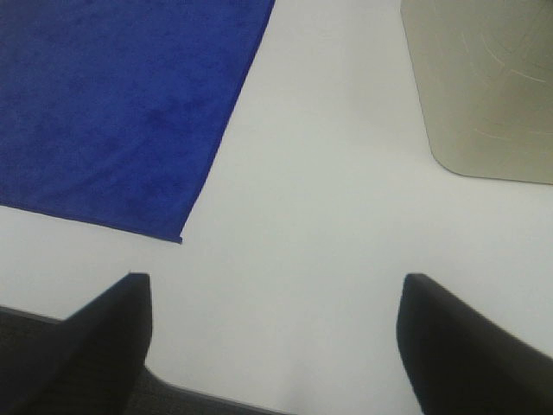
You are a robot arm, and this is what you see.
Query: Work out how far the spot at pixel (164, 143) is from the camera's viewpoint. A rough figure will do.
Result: The distance from the camera to the spot at pixel (164, 143) is 44 cm.
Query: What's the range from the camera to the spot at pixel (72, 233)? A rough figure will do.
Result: Seen from the camera, the spot at pixel (72, 233) lies at a depth of 39 cm.
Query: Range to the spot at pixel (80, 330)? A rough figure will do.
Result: From where the picture was taken, the spot at pixel (80, 330) is about 9 cm away.
